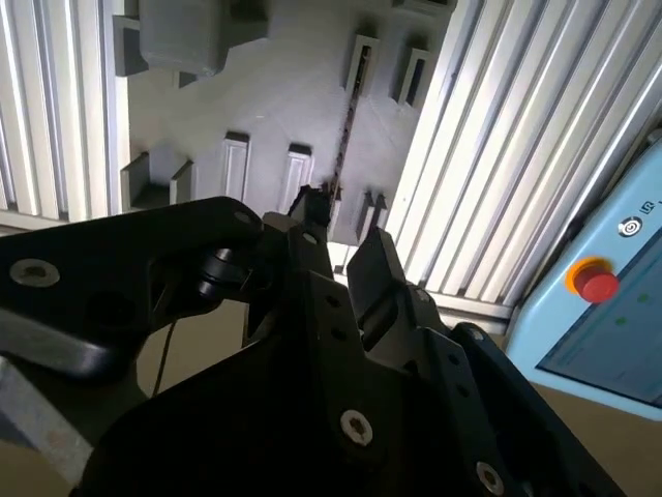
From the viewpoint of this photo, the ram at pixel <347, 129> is 29.7 centimeters away.
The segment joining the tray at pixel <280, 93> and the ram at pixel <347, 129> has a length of 5.3 centimeters.
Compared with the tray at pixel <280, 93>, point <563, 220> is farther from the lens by 6.1 centimeters.
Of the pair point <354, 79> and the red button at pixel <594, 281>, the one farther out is the red button at pixel <594, 281>.
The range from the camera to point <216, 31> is 14.7 centimeters.
